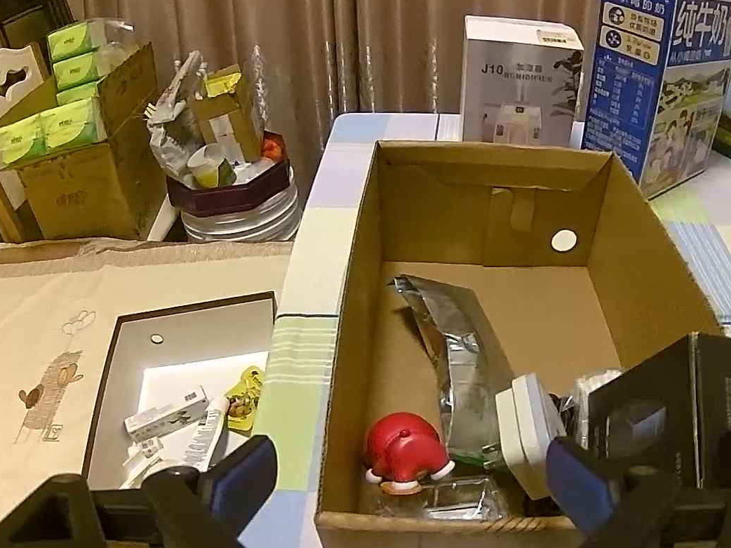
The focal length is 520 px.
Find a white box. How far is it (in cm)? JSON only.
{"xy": [523, 67], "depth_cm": 53.0}
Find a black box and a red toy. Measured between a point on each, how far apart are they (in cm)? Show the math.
Black box: at (664, 416), depth ≈ 22.5 cm
Red toy: at (406, 450), depth ≈ 28.7 cm
Offset in the image plane ≈ 12.6 cm
Depth offset = 28.7 − 22.5 = 6.2 cm
Straight-line distance = √(offset in the image plane² + depth offset²) = √(12.6² + 6.2²) = 14.0 cm
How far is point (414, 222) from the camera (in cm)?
47.5
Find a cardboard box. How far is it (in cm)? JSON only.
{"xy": [667, 38], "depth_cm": 44.0}
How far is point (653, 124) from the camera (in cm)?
51.1
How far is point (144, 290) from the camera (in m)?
0.893
